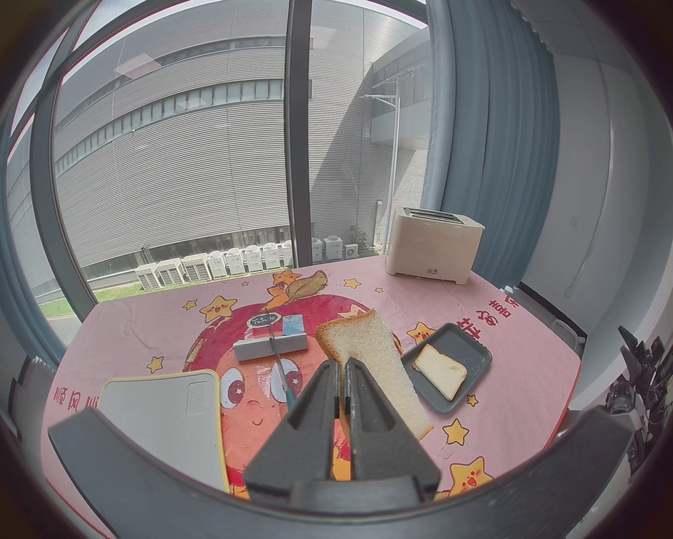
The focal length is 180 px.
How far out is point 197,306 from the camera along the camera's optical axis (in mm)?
346

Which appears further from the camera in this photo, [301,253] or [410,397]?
[301,253]

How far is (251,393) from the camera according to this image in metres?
0.21

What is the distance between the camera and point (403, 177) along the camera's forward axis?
73.3 cm

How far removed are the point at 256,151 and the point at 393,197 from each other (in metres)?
0.59

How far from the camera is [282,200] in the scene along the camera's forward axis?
676mm

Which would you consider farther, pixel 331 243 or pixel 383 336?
pixel 331 243

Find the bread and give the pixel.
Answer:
(374,355)

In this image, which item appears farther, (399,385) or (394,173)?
(394,173)

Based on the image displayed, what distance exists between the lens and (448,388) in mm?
207

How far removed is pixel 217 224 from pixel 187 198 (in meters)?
0.16

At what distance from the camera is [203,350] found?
257mm

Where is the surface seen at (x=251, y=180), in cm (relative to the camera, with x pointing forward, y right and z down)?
(60.4, -31.6, -33.2)

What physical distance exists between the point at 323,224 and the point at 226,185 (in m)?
0.41

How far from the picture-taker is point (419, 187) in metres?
0.77

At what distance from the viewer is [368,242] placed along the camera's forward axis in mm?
863

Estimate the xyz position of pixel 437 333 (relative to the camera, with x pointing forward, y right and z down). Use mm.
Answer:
(293, 182, 114)

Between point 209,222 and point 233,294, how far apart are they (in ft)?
1.42
